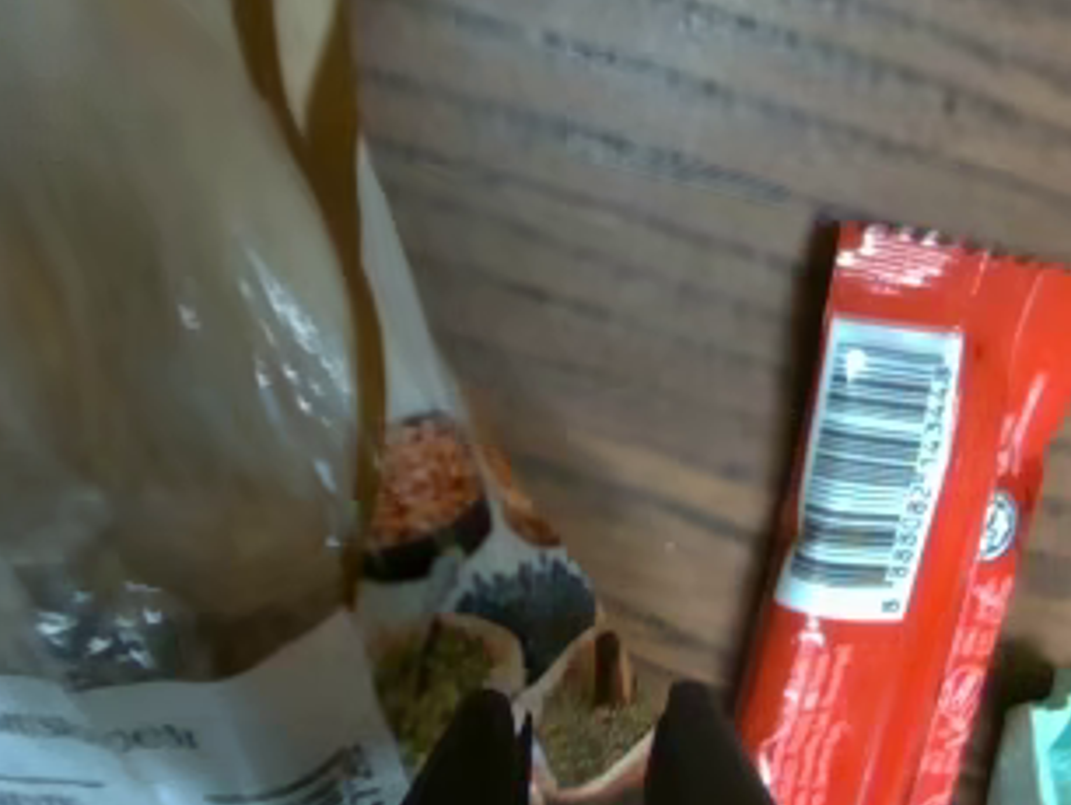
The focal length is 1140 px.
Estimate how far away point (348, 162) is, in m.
0.10
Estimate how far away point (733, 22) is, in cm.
11.6
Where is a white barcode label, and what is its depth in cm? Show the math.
Location: (883, 435)
Edge pixels: (844, 617), (903, 329)
Size in the image = sqrt((903 - 844)**2 + (617 - 329)**2) = 294 px
Actual size ~ 3.2 cm
Distance = focal length * actual size / size in the image = 1140 * 3.2 / 294 = 12.4 cm
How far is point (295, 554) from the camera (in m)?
0.10
